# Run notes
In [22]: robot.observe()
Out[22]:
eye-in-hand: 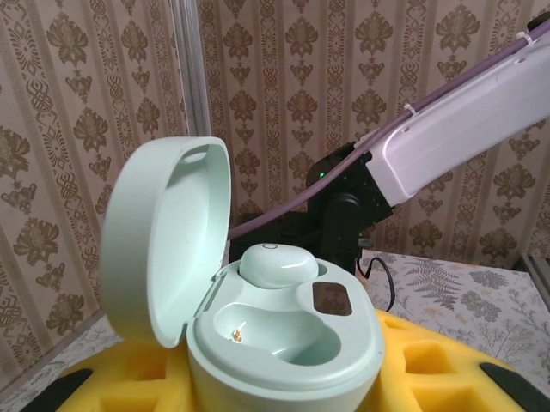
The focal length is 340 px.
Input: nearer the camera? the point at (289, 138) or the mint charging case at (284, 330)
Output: mint charging case at (284, 330)
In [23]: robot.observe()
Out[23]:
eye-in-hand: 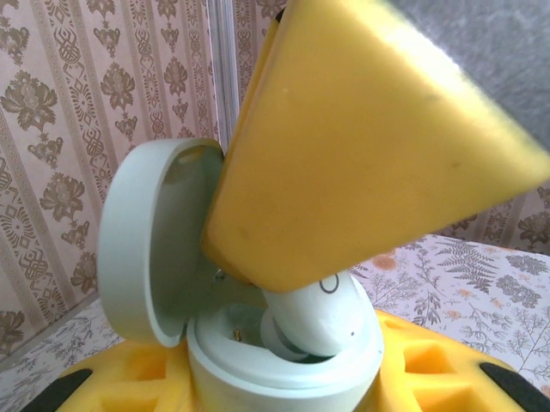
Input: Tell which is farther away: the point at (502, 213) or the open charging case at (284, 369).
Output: point at (502, 213)
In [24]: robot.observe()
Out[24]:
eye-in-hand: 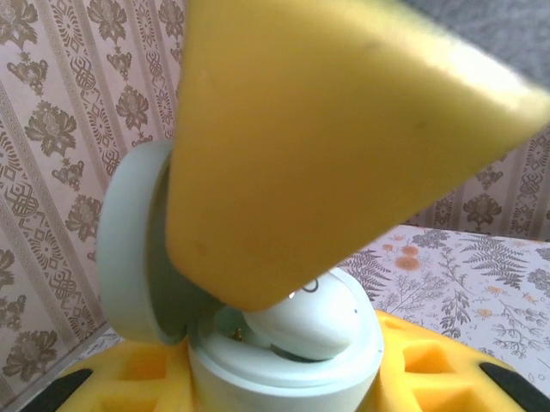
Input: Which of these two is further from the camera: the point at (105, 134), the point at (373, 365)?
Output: point at (105, 134)
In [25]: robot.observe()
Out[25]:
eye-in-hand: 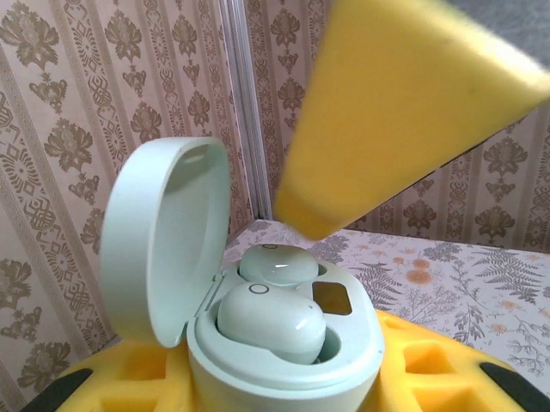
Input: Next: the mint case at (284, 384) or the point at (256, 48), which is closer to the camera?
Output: mint case at (284, 384)
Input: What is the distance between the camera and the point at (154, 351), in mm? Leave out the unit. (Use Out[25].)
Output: 67
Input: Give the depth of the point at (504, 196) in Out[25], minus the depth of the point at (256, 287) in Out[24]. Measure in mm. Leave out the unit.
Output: 597
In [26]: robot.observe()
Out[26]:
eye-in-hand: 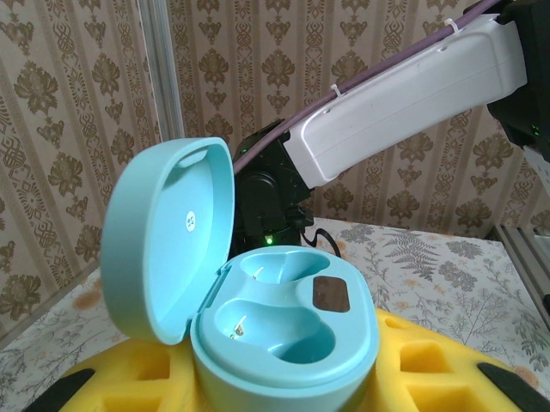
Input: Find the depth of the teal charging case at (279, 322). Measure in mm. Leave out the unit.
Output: 73
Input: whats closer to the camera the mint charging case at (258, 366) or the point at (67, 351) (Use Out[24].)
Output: mint charging case at (258, 366)
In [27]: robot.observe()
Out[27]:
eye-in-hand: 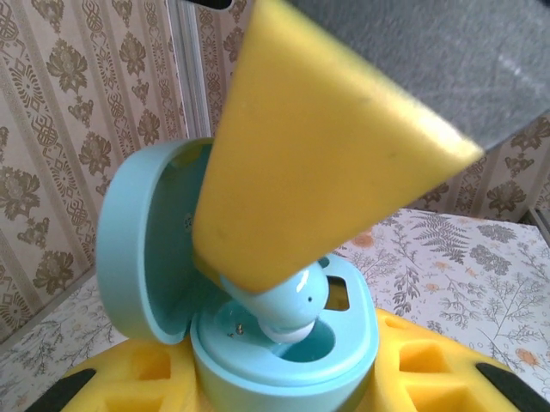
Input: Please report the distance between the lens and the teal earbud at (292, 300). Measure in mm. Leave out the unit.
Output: 54
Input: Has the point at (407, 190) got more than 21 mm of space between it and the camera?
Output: Yes
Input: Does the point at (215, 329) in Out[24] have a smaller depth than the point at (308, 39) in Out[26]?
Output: Yes
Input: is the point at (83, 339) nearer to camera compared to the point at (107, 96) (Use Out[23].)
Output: Yes
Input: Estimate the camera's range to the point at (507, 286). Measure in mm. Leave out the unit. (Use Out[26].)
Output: 533
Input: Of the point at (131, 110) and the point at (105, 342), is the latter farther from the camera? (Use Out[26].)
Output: No
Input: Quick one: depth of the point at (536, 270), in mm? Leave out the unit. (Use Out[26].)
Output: 565
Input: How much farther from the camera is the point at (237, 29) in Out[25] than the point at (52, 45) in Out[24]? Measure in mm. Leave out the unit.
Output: 287
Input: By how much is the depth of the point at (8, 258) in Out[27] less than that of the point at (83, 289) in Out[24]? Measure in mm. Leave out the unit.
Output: 69
